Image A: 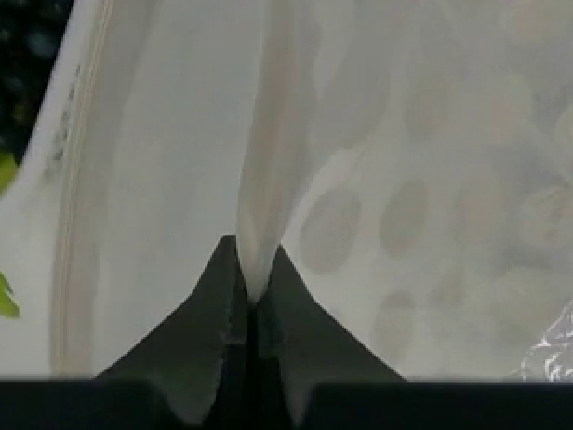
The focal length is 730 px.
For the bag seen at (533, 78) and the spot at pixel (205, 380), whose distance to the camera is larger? The bag seen at (533, 78).
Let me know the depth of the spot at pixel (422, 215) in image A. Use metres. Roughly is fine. 0.31 metres.
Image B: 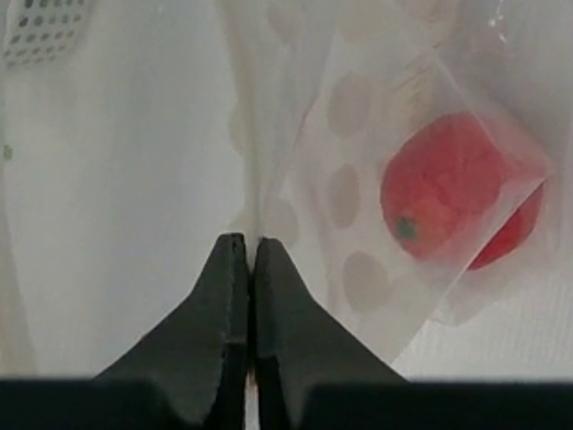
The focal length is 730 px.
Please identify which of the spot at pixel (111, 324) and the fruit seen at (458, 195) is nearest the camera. The fruit seen at (458, 195).
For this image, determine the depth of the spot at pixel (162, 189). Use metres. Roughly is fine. 0.45 metres.
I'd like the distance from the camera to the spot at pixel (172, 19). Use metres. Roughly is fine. 0.44 metres.
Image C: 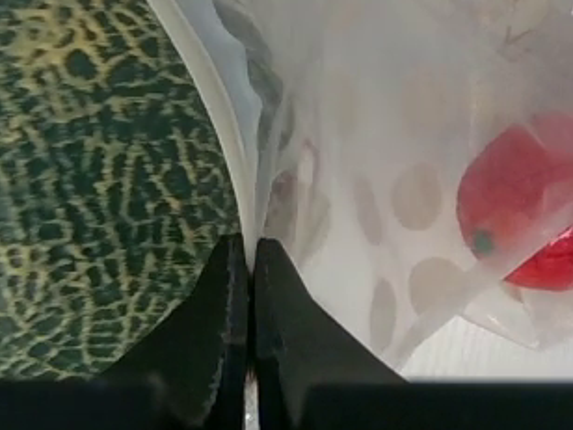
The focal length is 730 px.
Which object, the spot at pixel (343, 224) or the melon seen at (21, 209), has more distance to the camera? The spot at pixel (343, 224).
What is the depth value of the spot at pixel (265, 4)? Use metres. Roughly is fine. 0.37 metres.
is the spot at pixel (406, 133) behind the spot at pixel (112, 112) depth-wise Yes.
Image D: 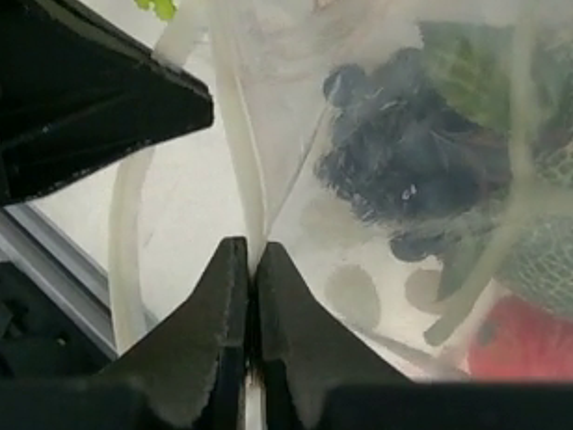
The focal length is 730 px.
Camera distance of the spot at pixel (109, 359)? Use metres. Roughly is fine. 0.53 metres.
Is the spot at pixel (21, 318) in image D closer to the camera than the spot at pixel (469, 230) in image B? No.
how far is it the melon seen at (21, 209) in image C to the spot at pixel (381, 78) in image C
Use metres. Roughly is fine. 0.25 metres.
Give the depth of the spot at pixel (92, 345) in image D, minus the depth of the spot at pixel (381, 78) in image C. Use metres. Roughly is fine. 0.18 metres.
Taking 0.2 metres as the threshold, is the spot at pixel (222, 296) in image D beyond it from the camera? No.
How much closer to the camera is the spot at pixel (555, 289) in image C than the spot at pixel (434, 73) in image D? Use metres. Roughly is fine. 0.07 metres.
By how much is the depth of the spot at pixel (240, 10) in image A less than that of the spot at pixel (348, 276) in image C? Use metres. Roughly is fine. 0.07 metres.
